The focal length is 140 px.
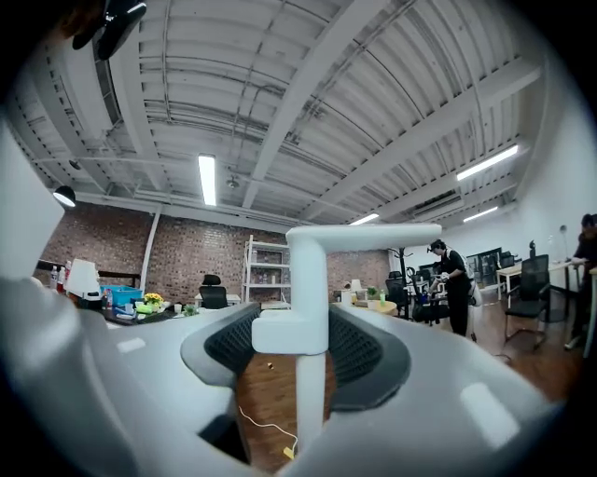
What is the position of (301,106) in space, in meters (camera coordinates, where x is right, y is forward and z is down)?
(0.069, 1.076, -1.229)

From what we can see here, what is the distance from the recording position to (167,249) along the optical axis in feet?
8.100

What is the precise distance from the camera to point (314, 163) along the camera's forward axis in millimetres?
2273

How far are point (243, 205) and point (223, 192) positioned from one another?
64.3cm

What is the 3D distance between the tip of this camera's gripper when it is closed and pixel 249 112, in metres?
2.088

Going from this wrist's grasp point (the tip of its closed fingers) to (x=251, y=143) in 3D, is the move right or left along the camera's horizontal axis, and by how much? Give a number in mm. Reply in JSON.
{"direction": "left", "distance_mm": 632}

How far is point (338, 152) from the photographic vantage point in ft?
6.610

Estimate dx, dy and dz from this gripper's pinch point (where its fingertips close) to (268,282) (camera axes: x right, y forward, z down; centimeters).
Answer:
(-55.5, 279.5, 96.4)

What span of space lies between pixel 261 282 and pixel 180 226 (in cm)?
225.5

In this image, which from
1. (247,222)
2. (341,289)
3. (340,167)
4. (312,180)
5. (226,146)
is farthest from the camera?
(341,289)

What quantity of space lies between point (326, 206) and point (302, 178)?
0.861 metres

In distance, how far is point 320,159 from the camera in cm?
219.3

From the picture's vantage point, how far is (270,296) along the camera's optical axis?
10.736 ft

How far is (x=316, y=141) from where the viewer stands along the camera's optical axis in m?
1.836

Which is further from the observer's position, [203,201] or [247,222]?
[247,222]

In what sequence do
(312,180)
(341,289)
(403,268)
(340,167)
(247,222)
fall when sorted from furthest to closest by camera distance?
(341,289)
(247,222)
(312,180)
(340,167)
(403,268)

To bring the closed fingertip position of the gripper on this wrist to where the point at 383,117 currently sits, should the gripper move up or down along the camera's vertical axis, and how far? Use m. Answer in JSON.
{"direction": "up", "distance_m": 1.593}

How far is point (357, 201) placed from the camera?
3.427m

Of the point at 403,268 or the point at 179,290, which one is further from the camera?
the point at 179,290

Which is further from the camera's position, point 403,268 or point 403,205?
point 403,205

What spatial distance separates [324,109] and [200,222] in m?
3.279

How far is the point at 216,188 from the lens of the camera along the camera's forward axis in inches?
111.83

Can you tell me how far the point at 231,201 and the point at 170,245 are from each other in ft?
5.856

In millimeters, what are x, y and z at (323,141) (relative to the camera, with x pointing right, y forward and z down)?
(421, 1837, -1383)

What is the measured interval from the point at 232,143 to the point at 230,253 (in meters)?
2.313

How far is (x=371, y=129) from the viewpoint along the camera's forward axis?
1.559 metres

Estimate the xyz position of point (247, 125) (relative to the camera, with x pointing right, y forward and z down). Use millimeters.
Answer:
(-620, 1549, -1458)
